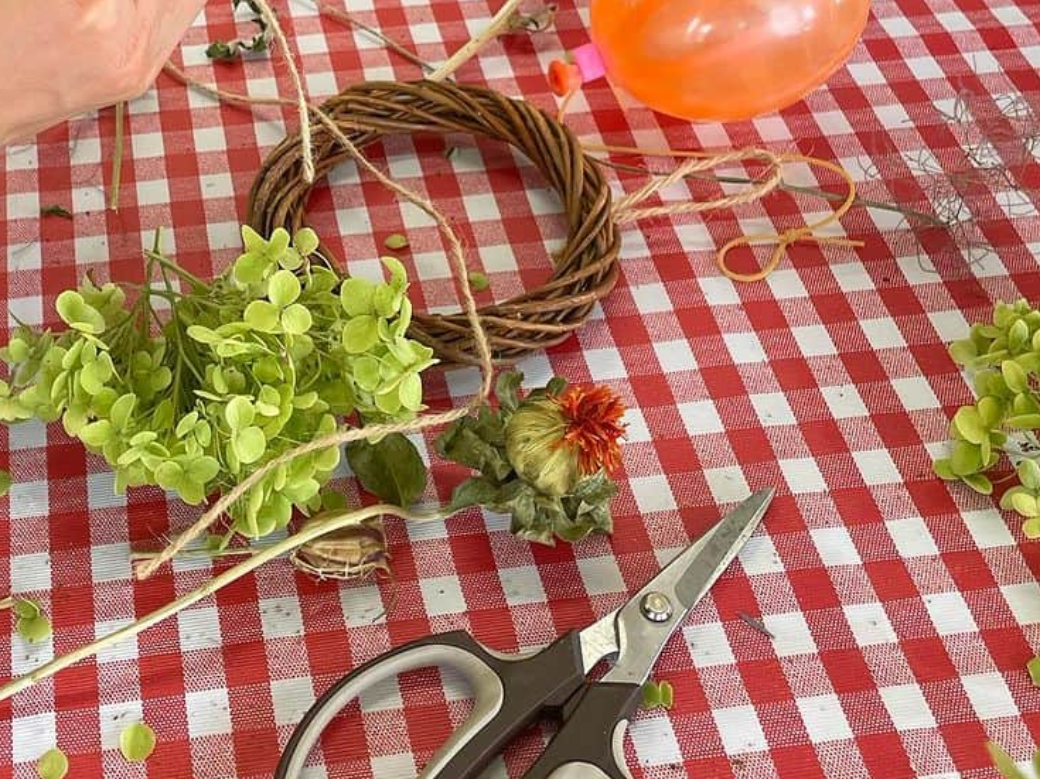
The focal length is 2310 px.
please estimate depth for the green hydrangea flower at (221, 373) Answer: 67.2 centimeters
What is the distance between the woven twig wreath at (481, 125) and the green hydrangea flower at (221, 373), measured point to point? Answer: 16.3 centimeters
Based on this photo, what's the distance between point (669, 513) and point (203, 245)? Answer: 18.2 centimeters
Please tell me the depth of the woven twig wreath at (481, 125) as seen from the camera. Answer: 79.1 centimeters
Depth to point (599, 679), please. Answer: 65.3 centimeters
